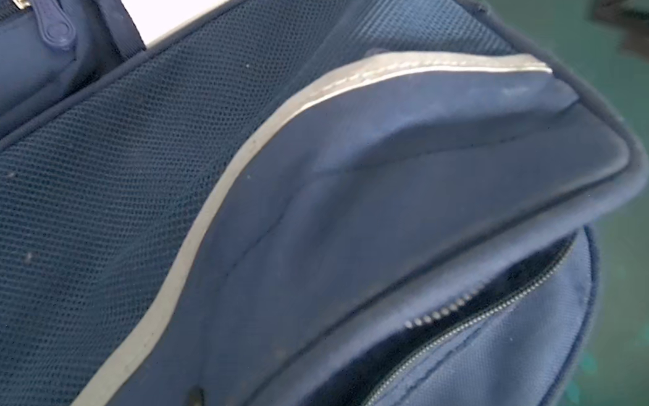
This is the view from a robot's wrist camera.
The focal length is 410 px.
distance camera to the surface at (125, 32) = 7 inches
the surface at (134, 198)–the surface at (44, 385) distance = 3 inches
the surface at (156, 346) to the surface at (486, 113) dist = 4 inches
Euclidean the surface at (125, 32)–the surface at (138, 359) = 5 inches
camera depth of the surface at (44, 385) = 5 inches
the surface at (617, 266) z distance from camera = 17 inches
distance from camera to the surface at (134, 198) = 6 inches
